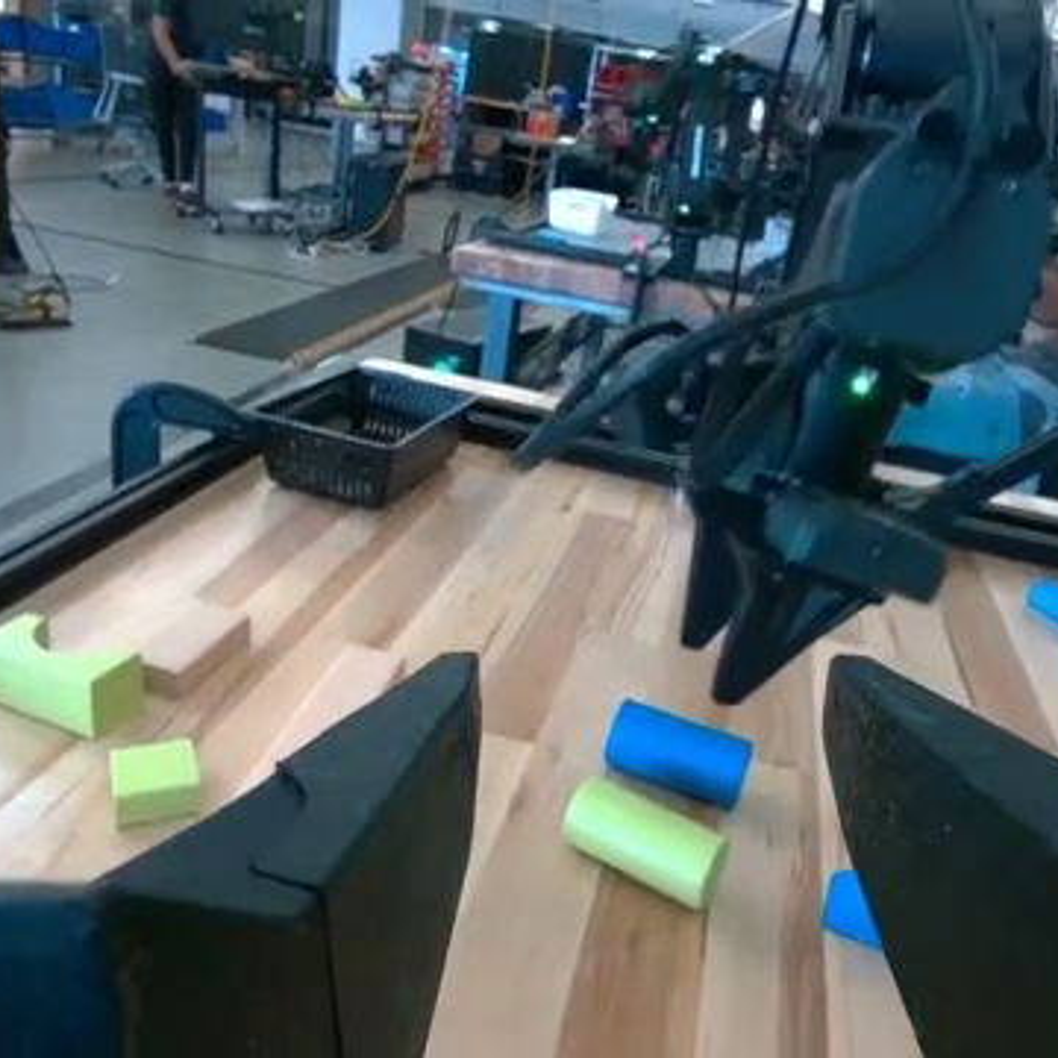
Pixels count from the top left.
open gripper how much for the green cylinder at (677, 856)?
28mm

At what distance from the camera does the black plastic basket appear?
628mm

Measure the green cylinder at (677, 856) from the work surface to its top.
23mm

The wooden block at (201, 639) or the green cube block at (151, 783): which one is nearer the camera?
The green cube block

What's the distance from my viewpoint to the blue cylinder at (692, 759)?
414mm

